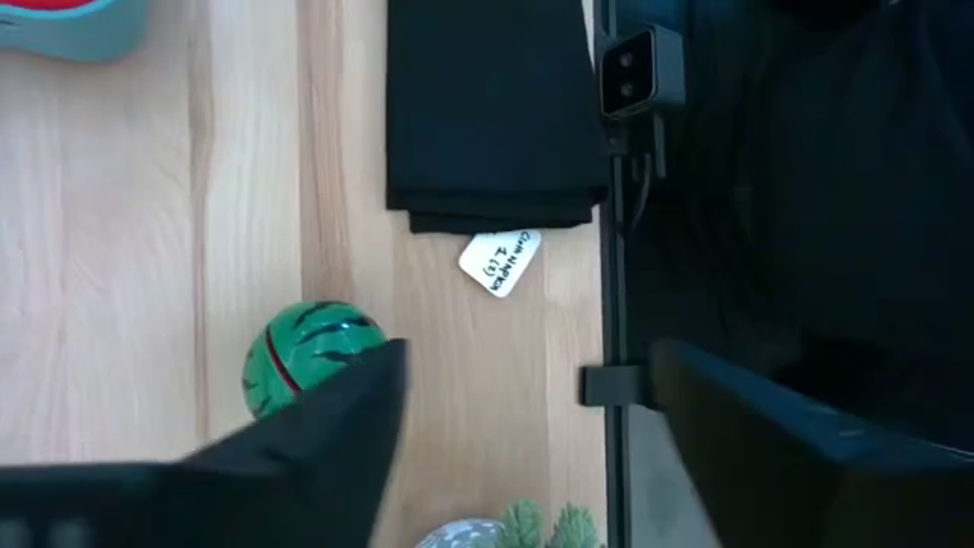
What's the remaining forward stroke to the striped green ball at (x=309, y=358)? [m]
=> 0.070 meters forward.
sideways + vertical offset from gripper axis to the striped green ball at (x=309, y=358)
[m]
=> 0.080 meters left; 0.038 meters down.
